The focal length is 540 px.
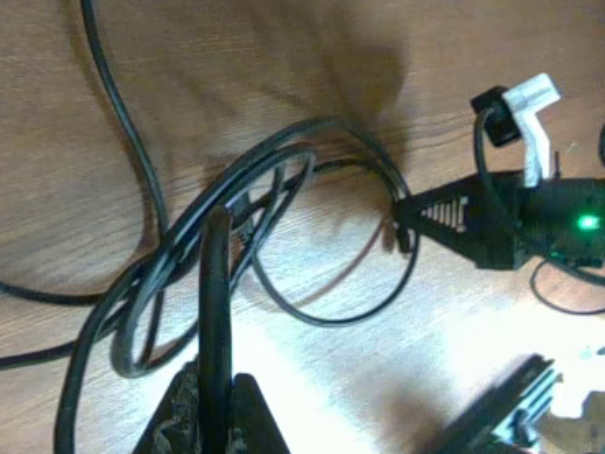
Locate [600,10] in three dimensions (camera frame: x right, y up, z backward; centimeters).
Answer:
(38.0, 28.0, -73.8)

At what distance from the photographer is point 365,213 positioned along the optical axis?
446mm

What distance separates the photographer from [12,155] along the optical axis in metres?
0.243

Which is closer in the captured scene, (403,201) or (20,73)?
(20,73)

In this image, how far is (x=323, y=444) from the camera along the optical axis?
44.8 centimetres

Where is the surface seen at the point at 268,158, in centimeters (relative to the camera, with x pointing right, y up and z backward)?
(-2.3, 4.4, -34.2)

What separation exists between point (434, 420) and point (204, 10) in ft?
1.509

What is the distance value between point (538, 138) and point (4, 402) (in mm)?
379

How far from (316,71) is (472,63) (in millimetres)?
217

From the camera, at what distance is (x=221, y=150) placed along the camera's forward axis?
1.095 feet

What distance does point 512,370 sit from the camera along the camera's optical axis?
690mm

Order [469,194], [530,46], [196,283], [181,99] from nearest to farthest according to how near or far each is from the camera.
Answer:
[181,99], [196,283], [469,194], [530,46]

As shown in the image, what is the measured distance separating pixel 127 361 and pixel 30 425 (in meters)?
0.060

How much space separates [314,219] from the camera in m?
0.404

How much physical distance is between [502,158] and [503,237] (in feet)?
0.733

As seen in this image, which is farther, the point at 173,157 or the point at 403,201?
the point at 403,201

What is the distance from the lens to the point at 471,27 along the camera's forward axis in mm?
523

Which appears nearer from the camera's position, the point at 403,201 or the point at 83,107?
the point at 83,107

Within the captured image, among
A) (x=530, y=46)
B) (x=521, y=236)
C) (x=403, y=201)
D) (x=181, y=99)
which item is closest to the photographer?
(x=181, y=99)

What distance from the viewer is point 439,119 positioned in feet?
1.656

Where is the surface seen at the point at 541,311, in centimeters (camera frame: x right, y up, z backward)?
(30.0, -10.7, -73.0)

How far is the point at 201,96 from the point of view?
1.043ft

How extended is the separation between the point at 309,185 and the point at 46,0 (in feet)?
0.704
